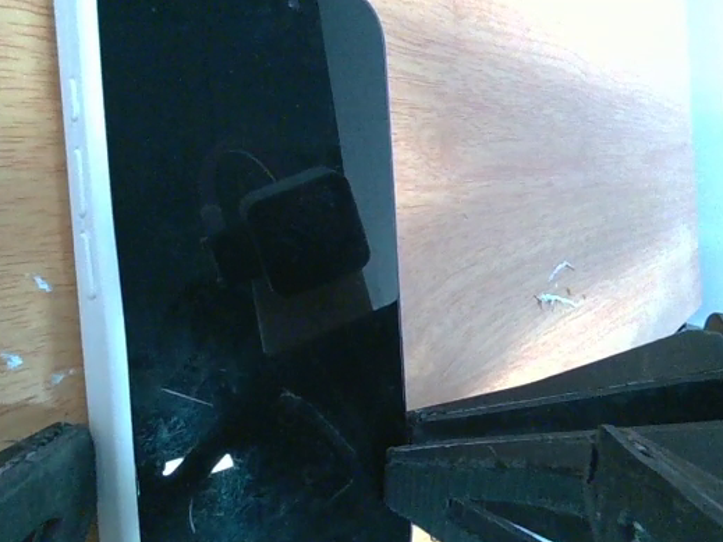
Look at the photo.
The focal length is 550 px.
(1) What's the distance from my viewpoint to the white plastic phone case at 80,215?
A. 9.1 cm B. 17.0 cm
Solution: A
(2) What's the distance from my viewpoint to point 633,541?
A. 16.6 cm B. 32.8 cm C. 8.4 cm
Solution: C
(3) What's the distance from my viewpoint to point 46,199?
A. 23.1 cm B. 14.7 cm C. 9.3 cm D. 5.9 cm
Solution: C
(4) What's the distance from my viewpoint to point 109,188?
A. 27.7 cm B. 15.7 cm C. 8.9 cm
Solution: C
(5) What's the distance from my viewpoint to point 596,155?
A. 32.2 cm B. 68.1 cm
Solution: A
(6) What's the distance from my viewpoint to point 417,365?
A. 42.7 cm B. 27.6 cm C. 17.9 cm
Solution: C
